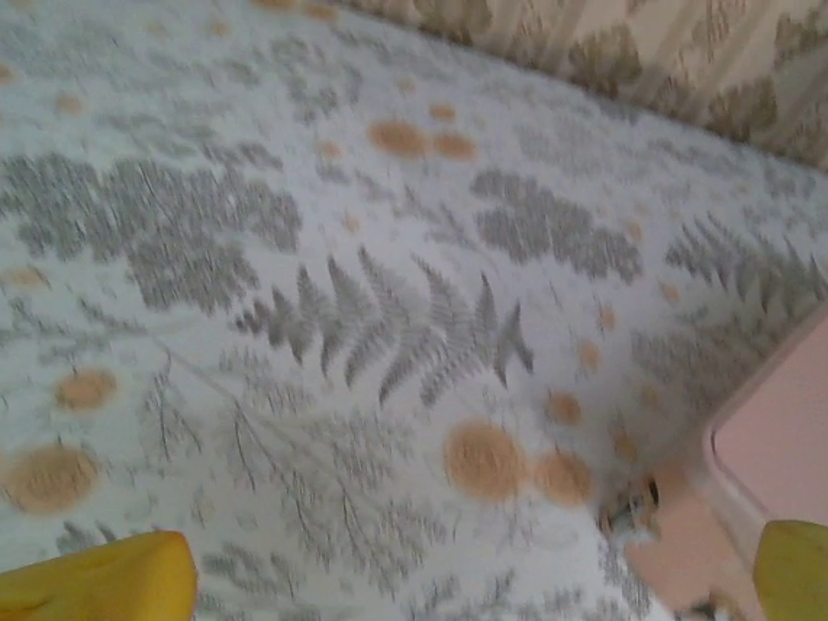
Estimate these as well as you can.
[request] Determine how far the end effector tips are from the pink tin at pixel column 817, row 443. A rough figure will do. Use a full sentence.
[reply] From the end effector fingertips to the pink tin at pixel column 817, row 443 it is 18 centimetres.
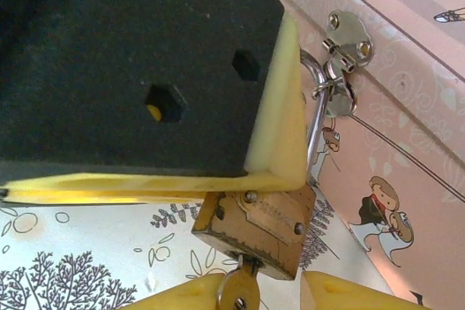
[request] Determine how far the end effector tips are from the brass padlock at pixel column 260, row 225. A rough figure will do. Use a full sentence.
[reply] From the end effector fingertips to the brass padlock at pixel column 260, row 225 it is 2 centimetres.
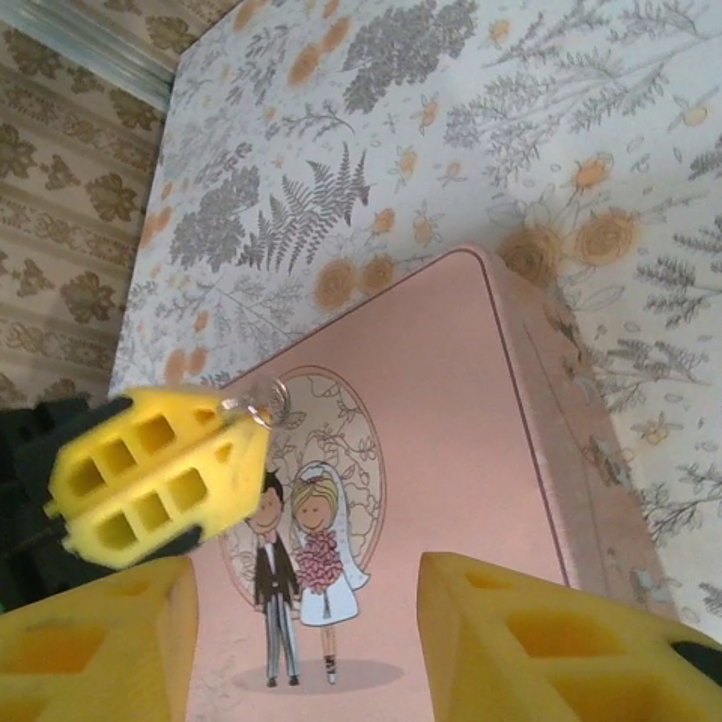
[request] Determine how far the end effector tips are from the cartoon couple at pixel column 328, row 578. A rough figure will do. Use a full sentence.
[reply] From the end effector fingertips to the cartoon couple at pixel column 328, row 578 it is 17 centimetres.
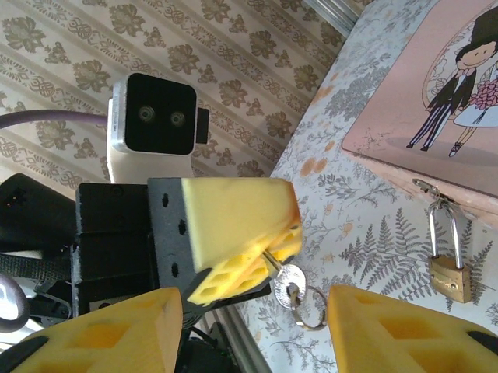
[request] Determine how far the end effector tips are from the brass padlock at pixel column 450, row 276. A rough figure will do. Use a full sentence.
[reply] From the end effector fingertips to the brass padlock at pixel column 450, row 276 it is 19 centimetres.
